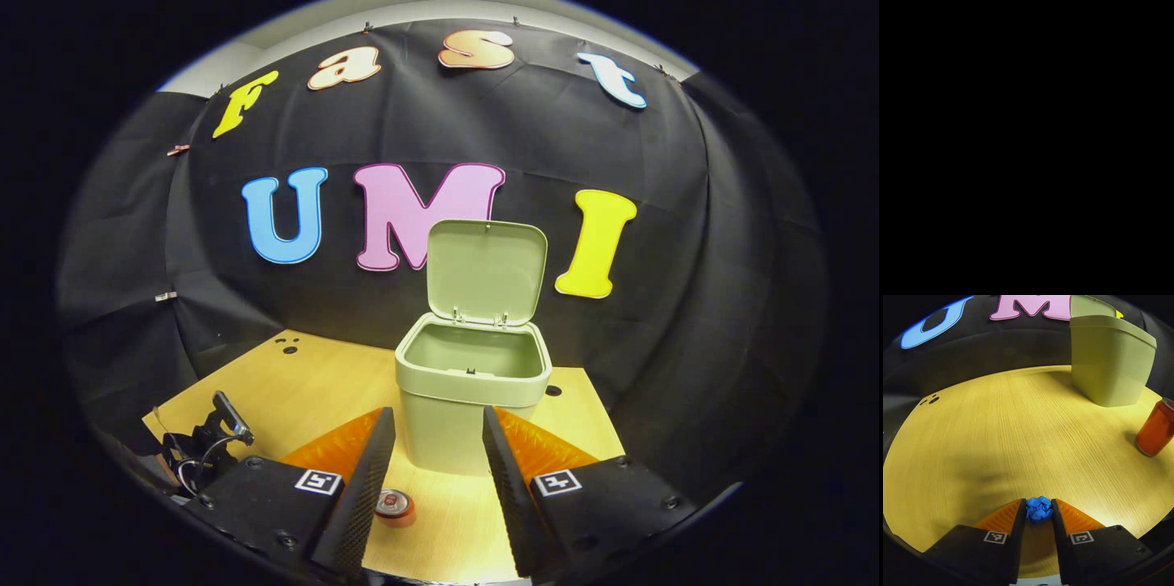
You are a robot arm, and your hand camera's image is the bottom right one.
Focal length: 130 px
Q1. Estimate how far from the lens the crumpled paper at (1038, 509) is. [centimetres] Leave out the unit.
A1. 11.1

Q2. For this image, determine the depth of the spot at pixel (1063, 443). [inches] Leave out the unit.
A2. 8.0

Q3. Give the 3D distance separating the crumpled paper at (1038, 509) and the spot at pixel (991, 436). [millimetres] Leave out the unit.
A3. 165

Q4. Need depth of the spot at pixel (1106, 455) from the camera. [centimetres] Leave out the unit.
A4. 17.9

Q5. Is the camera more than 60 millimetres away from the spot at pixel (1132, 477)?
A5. Yes

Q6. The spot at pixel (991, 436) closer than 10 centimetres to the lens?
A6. No

